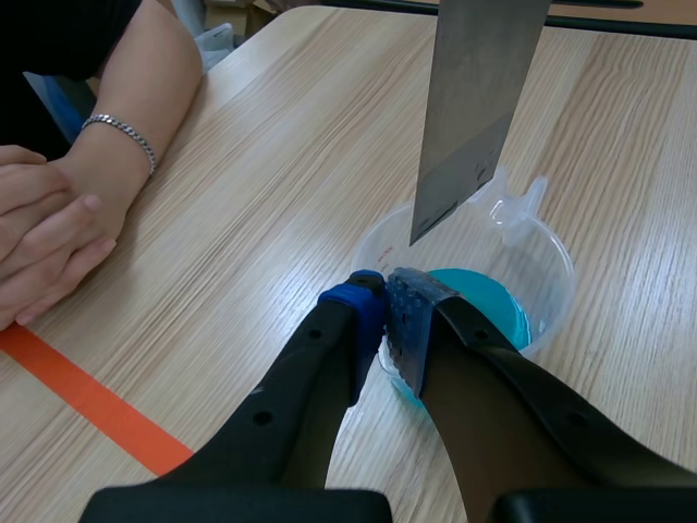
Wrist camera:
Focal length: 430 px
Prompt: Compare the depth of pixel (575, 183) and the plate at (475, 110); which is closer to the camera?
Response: the plate at (475, 110)

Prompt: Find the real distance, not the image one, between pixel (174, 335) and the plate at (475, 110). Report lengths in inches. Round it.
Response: about 10 in

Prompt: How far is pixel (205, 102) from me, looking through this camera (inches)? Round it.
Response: about 18 in

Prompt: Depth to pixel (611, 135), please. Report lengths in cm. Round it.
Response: about 35 cm

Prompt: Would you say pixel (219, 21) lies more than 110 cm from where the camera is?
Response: yes

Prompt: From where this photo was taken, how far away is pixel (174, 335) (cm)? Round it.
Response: about 29 cm

